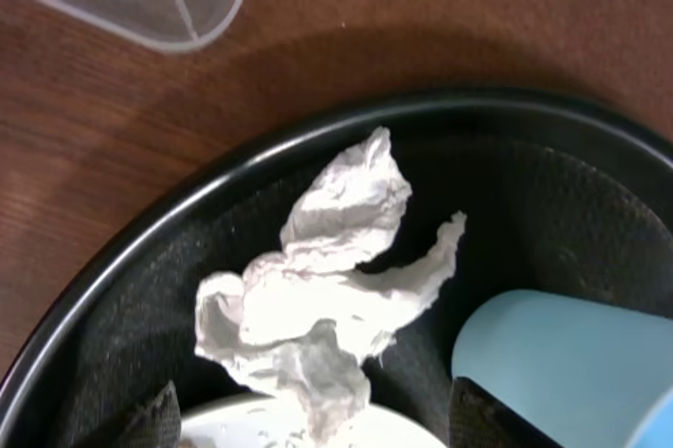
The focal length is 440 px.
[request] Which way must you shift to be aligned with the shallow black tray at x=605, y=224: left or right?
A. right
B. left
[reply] A
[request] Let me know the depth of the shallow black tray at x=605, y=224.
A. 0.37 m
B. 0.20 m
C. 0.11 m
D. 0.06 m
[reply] B
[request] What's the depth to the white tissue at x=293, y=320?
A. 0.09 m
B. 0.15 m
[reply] B
